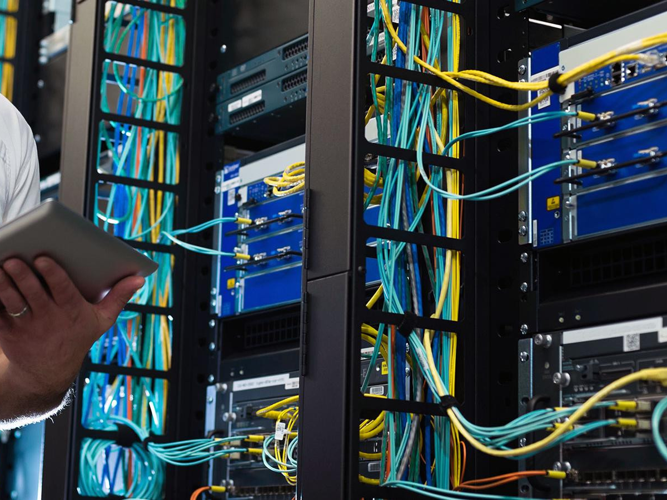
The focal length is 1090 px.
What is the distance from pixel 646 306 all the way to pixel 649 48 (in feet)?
1.09

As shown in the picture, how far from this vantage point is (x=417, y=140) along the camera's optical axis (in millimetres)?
1605

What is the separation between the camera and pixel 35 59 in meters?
3.57

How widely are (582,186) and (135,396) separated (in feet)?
3.78

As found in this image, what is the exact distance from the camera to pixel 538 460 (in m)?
1.50

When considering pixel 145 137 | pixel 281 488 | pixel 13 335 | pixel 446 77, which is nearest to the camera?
pixel 13 335

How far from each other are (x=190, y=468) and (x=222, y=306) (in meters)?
0.34

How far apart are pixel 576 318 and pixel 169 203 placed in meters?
1.12

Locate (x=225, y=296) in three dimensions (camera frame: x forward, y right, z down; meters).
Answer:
(2.29, -0.23, 0.10)

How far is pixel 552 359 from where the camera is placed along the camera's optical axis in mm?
1516

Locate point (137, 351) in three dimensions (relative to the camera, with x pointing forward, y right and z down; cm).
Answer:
(229, -41, 21)

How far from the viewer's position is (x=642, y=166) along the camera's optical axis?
1422 millimetres

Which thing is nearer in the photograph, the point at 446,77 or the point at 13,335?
the point at 13,335

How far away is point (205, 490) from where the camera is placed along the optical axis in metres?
2.17

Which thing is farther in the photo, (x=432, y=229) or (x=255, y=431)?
(x=255, y=431)

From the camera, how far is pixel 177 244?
235 centimetres

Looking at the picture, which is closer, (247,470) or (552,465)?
(552,465)

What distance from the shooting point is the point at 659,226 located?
1.40 m

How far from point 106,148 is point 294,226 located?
836 millimetres

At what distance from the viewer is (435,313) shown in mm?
1558

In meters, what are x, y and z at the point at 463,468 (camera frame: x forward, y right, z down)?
(1.54, 0.18, 0.31)

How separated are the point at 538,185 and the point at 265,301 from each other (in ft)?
2.37

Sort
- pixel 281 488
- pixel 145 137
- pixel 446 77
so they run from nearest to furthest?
pixel 446 77, pixel 281 488, pixel 145 137
